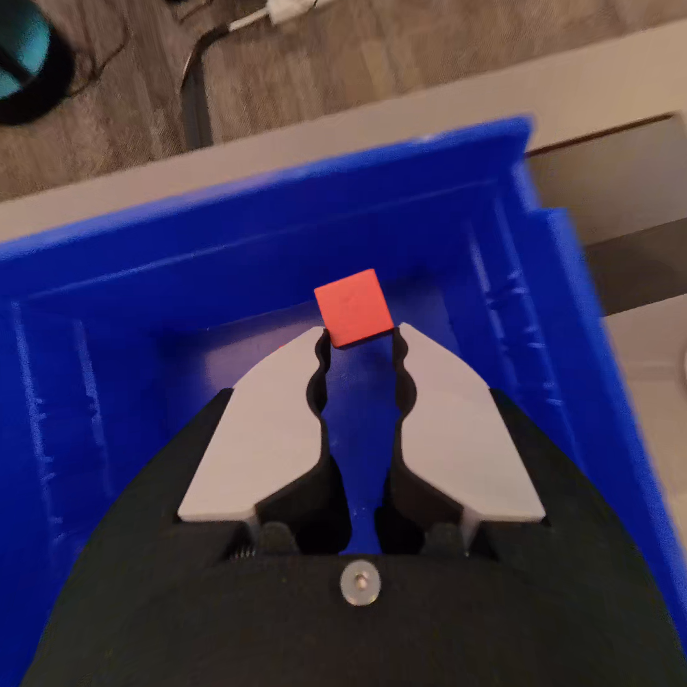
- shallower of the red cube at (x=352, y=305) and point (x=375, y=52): the red cube at (x=352, y=305)
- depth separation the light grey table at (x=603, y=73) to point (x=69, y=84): 0.876 m
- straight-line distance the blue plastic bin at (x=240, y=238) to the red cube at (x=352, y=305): 0.054 m
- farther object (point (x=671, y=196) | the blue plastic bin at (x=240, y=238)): point (x=671, y=196)
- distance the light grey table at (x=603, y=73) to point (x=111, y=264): 0.325 m
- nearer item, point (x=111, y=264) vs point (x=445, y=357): point (x=445, y=357)
